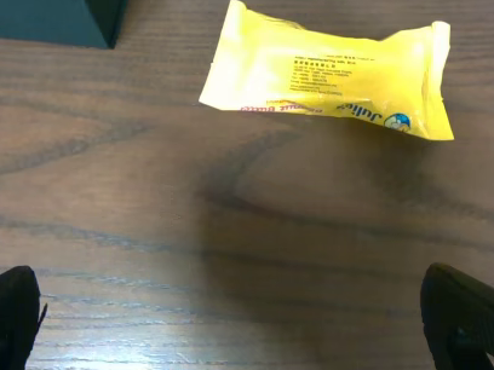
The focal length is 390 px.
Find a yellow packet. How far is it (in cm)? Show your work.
Location: (288, 69)
Opposite edges: (214, 57), (441, 81)
Size in pixels = sqrt((441 - 214)**2 + (81 - 57)**2) = 228 px
Physical size ~ 12.0 cm
Distance from the camera = focal length * physical size / size in pixels = 390 * 12.0 / 228 = 20.5 cm
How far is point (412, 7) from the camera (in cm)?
24.1
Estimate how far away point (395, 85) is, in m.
0.195
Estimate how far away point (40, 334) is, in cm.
18.4
